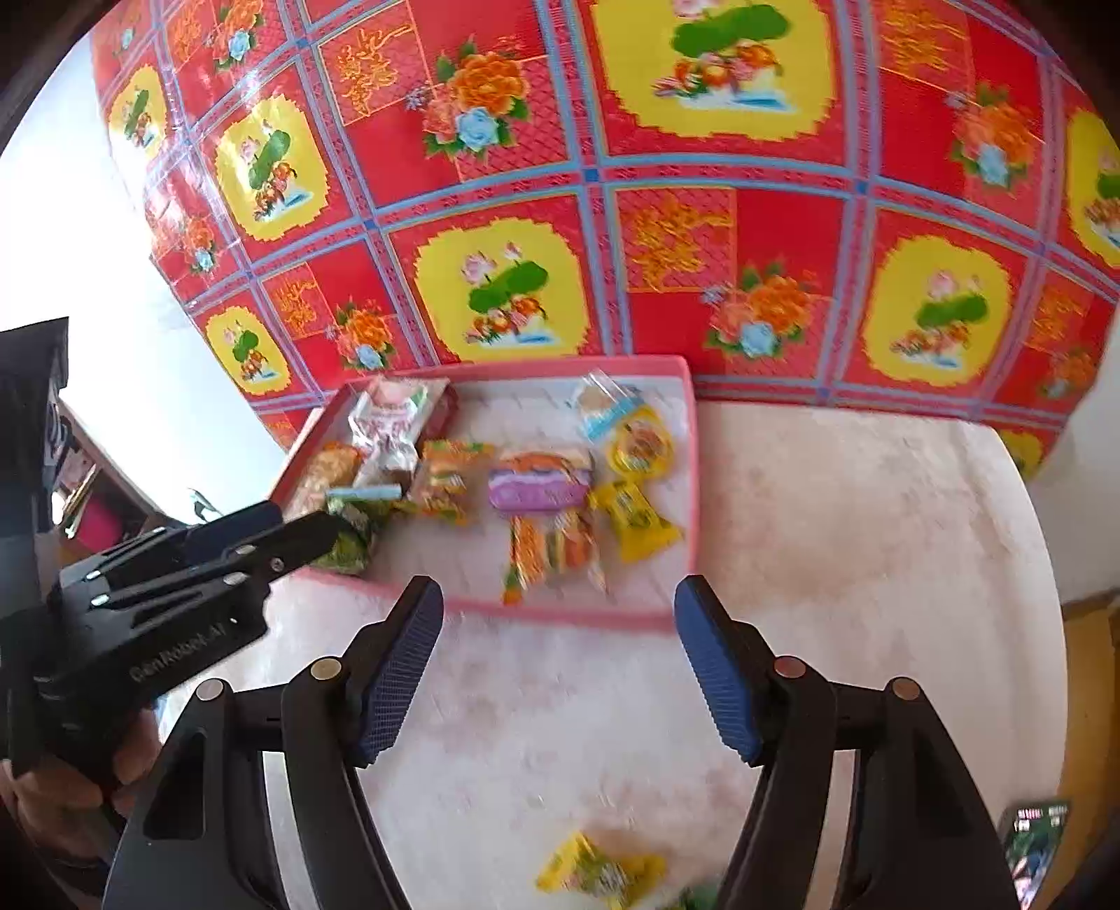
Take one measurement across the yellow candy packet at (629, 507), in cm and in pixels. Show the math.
Actual size ≈ 4.3 cm
Opposite edges: (615, 481), (655, 552)
Size in pixels = sqrt((655 - 615)^2 + (552 - 481)^2) = 81 px
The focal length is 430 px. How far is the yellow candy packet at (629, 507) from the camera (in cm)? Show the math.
Distance from the camera = focal length * actual size / size in pixels = 430 * 4.3 / 81 = 22.8 cm
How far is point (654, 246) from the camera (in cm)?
21.3
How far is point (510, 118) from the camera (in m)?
0.167
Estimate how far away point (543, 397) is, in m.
0.308
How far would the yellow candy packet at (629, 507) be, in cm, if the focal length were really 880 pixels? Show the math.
Distance from the camera = focal length * actual size / size in pixels = 880 * 4.3 / 81 = 46.7 cm
